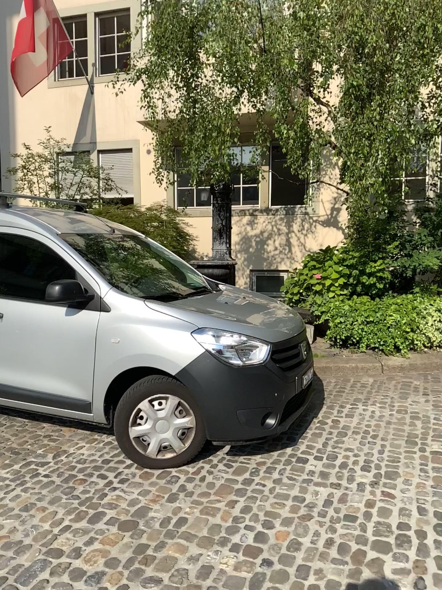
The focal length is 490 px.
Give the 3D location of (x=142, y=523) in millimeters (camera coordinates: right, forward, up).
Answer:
(-413, 2549, -1197)

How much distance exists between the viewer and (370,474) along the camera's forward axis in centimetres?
302

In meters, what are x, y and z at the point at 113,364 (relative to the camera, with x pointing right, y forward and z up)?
(-0.71, 3.17, -0.46)

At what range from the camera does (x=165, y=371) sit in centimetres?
306

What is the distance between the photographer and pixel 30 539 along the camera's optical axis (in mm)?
2422

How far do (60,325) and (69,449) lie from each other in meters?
0.87

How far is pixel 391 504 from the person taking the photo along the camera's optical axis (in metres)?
2.69

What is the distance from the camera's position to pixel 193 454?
320 cm

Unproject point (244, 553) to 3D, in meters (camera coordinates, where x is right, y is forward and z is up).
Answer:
(0.10, 2.30, -1.22)

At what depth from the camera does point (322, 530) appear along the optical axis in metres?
2.46

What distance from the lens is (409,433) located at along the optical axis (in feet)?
11.9

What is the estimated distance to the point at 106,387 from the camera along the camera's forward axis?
3174 mm

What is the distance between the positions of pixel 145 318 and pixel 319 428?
5.24 feet

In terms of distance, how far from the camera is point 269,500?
9.01ft

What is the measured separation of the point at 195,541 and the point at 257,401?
898 mm

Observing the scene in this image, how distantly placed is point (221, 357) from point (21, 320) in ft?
5.00

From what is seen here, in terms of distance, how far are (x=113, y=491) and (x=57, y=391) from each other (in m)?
0.90

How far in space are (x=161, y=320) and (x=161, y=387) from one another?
0.42 metres
